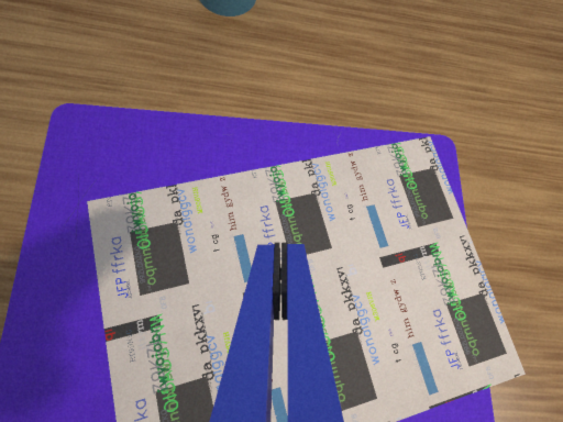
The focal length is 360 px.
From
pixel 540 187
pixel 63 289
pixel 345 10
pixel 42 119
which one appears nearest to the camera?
pixel 63 289

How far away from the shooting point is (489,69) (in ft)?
1.202

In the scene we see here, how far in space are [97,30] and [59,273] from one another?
0.212 metres

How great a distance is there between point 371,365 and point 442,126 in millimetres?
224

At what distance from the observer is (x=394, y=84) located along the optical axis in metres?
0.344

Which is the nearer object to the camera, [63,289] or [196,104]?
[63,289]

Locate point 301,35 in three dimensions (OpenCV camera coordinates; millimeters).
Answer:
(20, -169, 345)

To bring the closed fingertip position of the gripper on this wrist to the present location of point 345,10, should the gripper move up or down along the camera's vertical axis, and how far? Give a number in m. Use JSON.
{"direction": "up", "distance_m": 0.223}

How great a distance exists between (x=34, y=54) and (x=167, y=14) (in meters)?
0.117

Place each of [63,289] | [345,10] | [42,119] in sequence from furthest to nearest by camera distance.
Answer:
[345,10], [42,119], [63,289]

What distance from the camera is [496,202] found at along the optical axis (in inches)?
12.69

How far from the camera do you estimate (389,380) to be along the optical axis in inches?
10.42

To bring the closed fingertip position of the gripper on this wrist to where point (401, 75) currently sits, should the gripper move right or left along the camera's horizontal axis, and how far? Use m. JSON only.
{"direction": "right", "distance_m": 0.117}

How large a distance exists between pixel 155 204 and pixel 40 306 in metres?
0.103

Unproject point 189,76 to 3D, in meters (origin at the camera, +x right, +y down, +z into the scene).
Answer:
(-0.081, -0.118, 0.315)

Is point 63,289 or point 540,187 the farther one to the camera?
point 540,187

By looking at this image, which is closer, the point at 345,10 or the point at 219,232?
the point at 219,232

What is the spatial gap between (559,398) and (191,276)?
30.0 centimetres

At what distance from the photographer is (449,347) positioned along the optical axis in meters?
0.278

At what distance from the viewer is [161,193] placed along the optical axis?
280 mm

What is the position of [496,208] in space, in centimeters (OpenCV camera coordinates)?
(19.3, -0.2, 32.1)

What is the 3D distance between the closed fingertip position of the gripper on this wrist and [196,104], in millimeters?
197

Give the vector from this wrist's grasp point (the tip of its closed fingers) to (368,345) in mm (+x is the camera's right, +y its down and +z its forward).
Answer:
(66, 81, 107)

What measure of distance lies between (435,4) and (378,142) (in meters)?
0.186

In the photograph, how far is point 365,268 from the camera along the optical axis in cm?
28.6

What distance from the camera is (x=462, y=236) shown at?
12.07 inches

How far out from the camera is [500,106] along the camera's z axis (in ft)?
1.164
